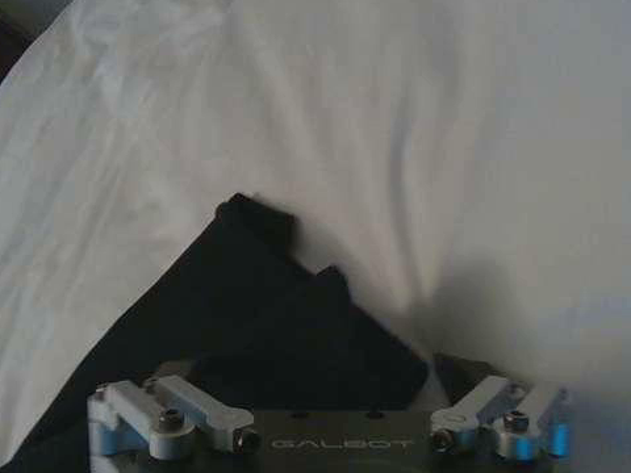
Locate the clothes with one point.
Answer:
(268, 325)

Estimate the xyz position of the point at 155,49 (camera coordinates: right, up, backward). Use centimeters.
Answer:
(-18.2, 21.3, -58.3)

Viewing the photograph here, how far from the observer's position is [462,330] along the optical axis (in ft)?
0.625

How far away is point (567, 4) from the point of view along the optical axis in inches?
8.92

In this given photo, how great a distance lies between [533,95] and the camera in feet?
0.714

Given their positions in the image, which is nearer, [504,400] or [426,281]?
[504,400]

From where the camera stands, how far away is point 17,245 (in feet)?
1.752

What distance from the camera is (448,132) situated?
239 mm

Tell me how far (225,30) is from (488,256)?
326mm

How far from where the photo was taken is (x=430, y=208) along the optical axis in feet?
0.738

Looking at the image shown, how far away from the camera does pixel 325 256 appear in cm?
25.3

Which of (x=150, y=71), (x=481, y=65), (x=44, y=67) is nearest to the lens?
(x=481, y=65)

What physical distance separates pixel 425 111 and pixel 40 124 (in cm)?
67.7

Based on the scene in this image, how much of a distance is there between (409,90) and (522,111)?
6.8 cm

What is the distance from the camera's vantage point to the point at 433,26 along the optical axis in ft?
0.917

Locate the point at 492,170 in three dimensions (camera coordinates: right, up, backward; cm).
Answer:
(7.2, 2.7, -21.4)

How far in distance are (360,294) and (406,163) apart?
0.067m

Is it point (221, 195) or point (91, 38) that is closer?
point (221, 195)
